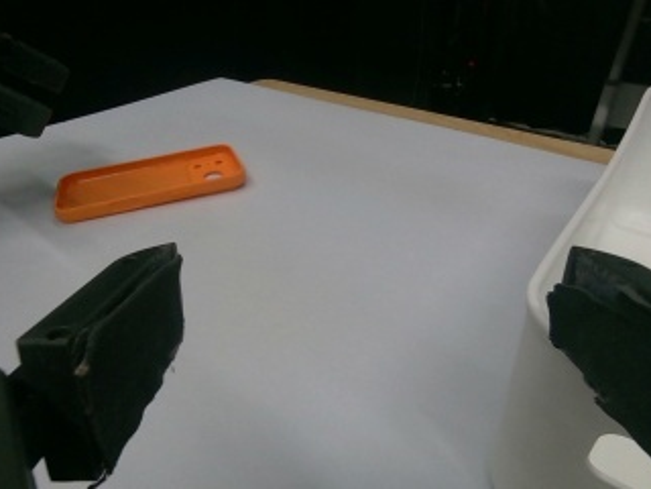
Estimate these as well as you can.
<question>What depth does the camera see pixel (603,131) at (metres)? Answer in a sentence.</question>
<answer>Measured from the camera, pixel (603,131) is 1.53 metres away.</answer>
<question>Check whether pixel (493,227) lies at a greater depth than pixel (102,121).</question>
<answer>No.</answer>
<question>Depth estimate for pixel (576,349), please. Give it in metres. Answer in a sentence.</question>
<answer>The depth of pixel (576,349) is 0.08 metres.</answer>
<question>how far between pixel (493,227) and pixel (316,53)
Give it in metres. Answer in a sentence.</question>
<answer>The actual distance between pixel (493,227) and pixel (316,53) is close to 1.39 metres.</answer>
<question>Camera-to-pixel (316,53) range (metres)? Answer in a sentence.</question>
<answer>Measured from the camera, pixel (316,53) is 1.54 metres away.</answer>
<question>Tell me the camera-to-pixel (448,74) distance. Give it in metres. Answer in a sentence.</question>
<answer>Measured from the camera, pixel (448,74) is 1.80 metres away.</answer>
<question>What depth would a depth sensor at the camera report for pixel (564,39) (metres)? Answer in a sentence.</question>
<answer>Pixel (564,39) sits 1.78 metres from the camera.</answer>
